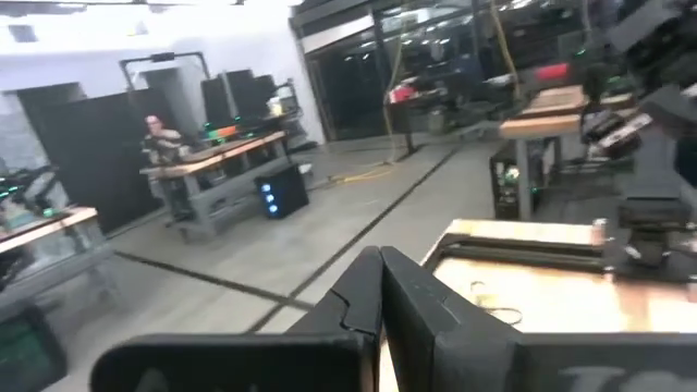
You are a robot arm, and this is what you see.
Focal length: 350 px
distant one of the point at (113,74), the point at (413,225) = the point at (113,74)
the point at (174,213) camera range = 3.80 metres
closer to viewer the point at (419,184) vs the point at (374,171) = the point at (419,184)
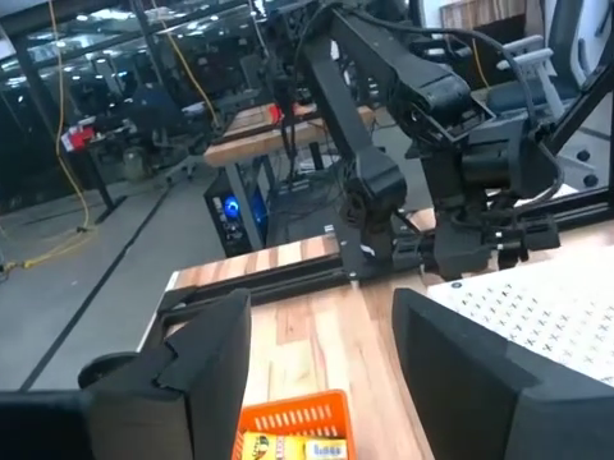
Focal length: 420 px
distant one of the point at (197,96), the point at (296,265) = the point at (197,96)
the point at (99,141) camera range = 4.23 metres
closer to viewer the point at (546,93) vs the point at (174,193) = the point at (546,93)
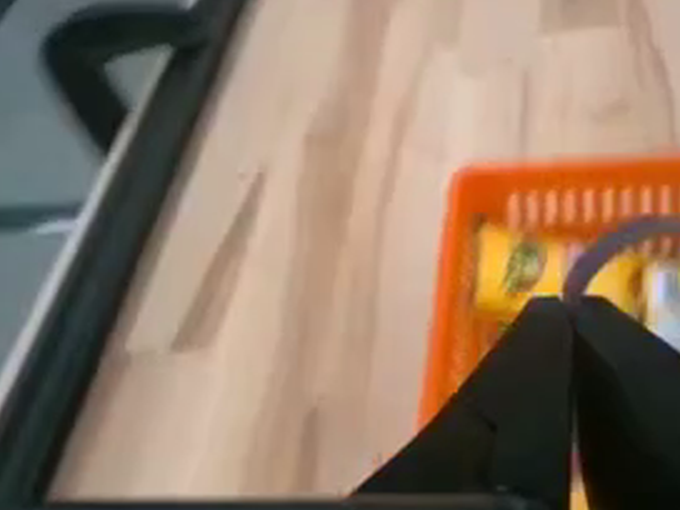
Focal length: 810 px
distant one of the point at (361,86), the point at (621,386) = the point at (361,86)
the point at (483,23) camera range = 0.44 metres
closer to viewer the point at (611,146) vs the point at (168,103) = the point at (611,146)
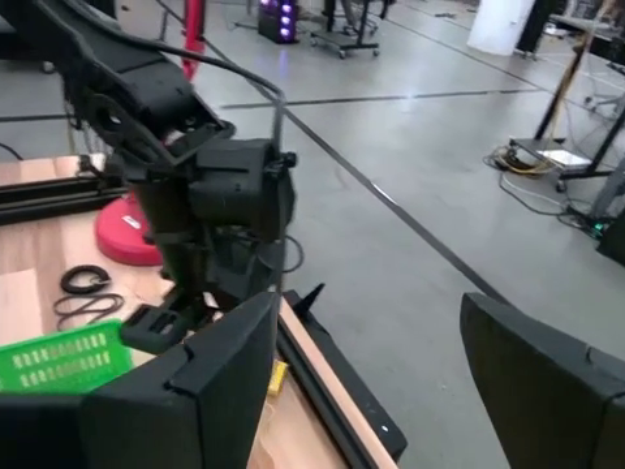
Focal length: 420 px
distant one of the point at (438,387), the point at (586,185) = the point at (586,185)
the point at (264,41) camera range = 4.83 metres
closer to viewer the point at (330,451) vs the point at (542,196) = the point at (330,451)
